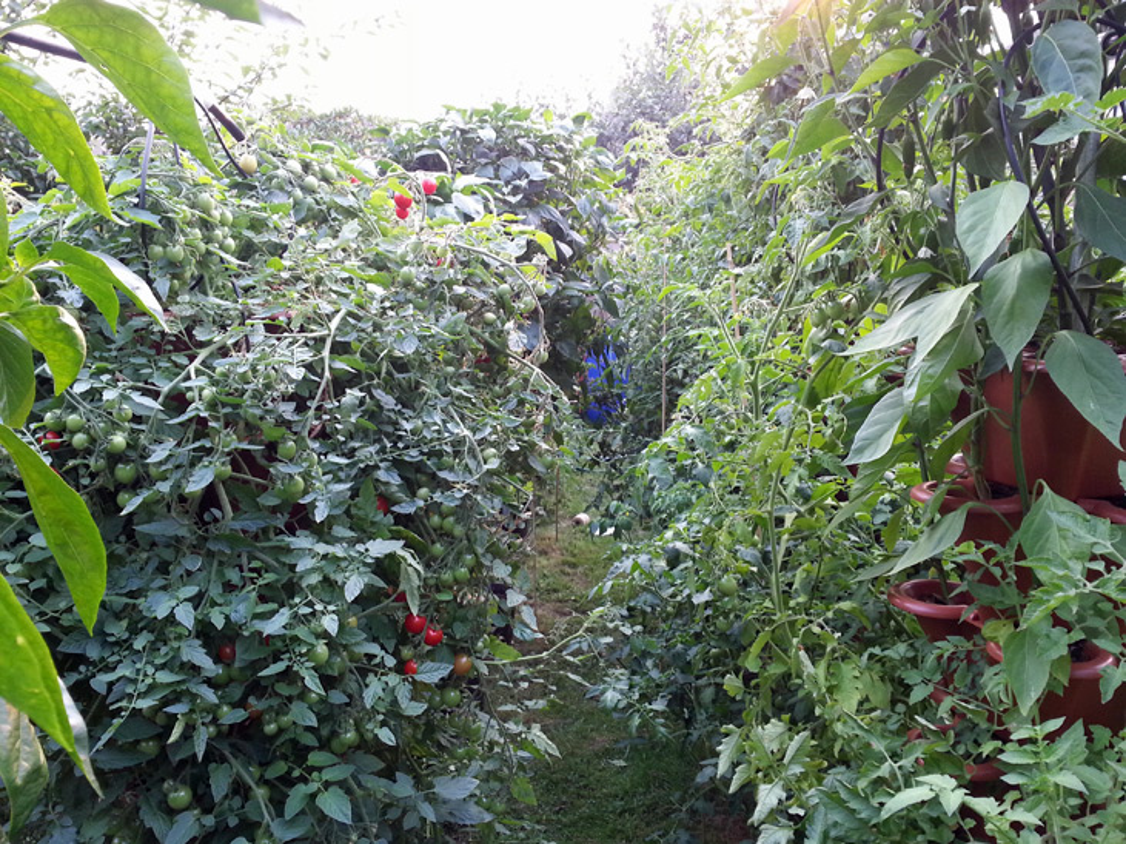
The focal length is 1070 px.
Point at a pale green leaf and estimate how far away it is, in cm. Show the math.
Location: (1015, 299)
Edge pixels: (1006, 362), (1028, 250)
Apparent size = √((1028 - 1006)² + (362 - 250)²) = 114 px
Actual size ≈ 11.0 cm
Depth = focal length · actual size / apparent size = 1070 · 11.0 / 114 = 103.2 cm
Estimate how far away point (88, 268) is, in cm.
80.0
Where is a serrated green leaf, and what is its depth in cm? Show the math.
Location: (105, 276)
Edge pixels: (51, 247), (167, 325)
Apparent size = √((167 - 51)² + (325 - 247)²) = 140 px
Actual size ≈ 10.4 cm
Depth = focal length · actual size / apparent size = 1070 · 10.4 / 140 = 79.5 cm
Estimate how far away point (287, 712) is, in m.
1.43
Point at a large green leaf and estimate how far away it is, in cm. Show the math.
Location: (917, 322)
Edge pixels: (846, 353), (977, 285)
Apparent size = √((977 - 846)² + (353 - 285)²) = 148 px
Actual size ≈ 14.9 cm
Depth = focal length · actual size / apparent size = 1070 · 14.9 / 148 = 107.7 cm
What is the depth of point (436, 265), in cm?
183.9
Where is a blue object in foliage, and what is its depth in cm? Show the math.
Location: (604, 387)
Edge pixels: (601, 424), (607, 345)
Apparent size = √((607 - 601)² + (424 - 345)²) = 79 px
Actual size ≈ 27.2 cm
Depth = focal length · actual size / apparent size = 1070 · 27.2 / 79 = 368.4 cm
